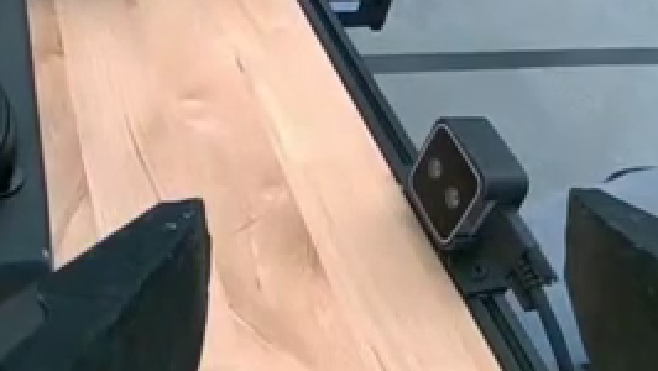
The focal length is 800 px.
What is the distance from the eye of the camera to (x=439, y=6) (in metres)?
2.298

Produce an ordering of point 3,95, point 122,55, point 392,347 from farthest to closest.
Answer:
1. point 122,55
2. point 392,347
3. point 3,95

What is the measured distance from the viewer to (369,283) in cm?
36.2

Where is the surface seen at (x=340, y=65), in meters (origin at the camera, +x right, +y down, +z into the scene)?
(0.007, -0.071, 0.470)

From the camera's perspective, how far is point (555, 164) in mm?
1906

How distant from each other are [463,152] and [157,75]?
17.4cm

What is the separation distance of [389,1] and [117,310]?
31.25 inches

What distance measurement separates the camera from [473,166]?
13.89 inches

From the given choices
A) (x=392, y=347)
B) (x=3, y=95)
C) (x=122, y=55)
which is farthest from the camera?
(x=122, y=55)

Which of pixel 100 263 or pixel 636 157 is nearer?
pixel 100 263

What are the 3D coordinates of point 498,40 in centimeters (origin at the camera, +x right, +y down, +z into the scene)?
(47.9, -41.1, 223.9)

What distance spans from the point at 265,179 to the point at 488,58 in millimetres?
1866

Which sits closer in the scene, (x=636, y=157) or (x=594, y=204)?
(x=594, y=204)

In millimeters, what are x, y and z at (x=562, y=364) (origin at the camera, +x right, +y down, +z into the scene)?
(97, 73, 342)

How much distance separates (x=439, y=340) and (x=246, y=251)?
9.1 cm

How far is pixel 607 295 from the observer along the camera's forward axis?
9.6 cm

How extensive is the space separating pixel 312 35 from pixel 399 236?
161 millimetres

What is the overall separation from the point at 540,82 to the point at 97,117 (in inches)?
74.09

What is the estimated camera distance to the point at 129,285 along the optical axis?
77 millimetres

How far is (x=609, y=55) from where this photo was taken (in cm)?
232.1

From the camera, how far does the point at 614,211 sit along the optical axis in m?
0.098

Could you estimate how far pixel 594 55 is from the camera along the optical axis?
2303 mm

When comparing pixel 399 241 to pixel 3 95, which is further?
pixel 399 241
